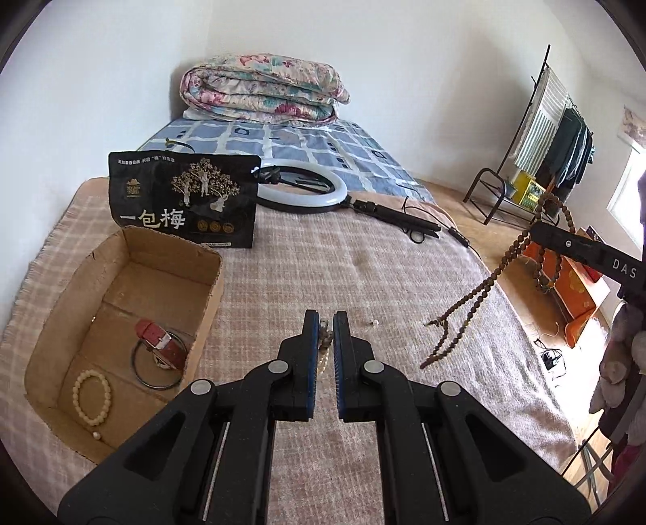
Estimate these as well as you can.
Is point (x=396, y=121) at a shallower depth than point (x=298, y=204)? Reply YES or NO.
NO
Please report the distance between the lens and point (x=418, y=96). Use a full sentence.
From the lens, point (x=418, y=96) is about 1.41 meters away.
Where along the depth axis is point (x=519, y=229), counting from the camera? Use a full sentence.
The camera is separated from point (x=519, y=229) by 1.92 meters.
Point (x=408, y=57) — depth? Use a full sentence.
Looking through the camera, point (x=408, y=57) is about 1.20 meters away.
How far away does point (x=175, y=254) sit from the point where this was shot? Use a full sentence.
The photo places point (x=175, y=254) at a depth of 0.28 meters.
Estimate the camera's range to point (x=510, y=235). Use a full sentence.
From the look of it, point (x=510, y=235) is 1.71 meters from the camera.
